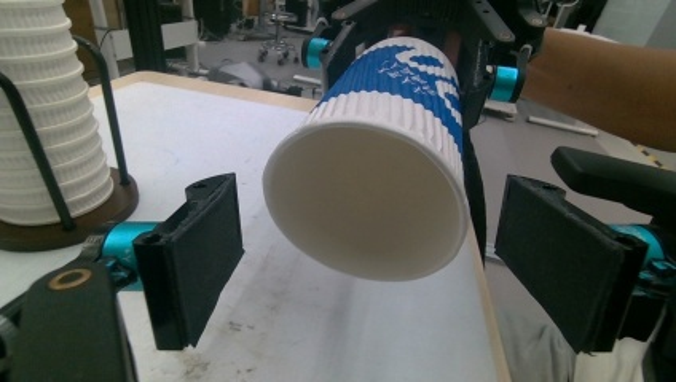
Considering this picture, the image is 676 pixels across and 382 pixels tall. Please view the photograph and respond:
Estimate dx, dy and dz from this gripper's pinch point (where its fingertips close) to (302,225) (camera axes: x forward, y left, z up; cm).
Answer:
(0.7, 2.2, -0.5)

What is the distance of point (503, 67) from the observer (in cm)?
15.2

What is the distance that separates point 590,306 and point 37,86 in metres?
0.287

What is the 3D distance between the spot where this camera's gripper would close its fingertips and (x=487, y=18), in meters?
0.126

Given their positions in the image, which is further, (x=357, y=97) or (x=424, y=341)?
(x=424, y=341)

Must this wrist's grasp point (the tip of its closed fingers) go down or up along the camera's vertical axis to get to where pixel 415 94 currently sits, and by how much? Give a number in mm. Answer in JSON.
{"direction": "up", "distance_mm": 39}

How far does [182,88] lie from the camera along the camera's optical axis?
1.829 feet

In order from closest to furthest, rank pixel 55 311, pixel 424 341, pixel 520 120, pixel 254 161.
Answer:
1. pixel 55 311
2. pixel 424 341
3. pixel 254 161
4. pixel 520 120

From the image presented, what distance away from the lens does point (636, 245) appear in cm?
6.4

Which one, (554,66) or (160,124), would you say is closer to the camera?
(554,66)

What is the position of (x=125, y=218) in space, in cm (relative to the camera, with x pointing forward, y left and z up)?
(28.2, 17.5, -2.3)

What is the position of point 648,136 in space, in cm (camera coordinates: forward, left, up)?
(32.2, -29.1, 5.1)

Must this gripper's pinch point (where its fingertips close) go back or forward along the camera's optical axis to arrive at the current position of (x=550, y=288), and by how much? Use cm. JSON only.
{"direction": "back", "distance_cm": 3.2}

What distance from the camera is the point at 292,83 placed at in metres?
2.654

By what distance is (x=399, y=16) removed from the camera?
19.5cm

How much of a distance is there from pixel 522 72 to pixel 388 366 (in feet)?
0.570

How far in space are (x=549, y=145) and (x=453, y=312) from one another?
2.608 m

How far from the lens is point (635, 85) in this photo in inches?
11.86

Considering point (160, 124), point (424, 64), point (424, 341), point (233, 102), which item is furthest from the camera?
point (233, 102)

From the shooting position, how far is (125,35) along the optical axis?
1909 mm

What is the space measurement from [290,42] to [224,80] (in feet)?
6.886

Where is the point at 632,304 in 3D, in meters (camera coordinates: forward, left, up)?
(0.070, -0.060, -0.023)

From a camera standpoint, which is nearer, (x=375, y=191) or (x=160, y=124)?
(x=375, y=191)

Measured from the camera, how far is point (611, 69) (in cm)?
30.1

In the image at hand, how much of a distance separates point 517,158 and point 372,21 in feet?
7.352

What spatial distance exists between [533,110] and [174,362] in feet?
11.347

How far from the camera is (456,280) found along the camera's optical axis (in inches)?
10.70
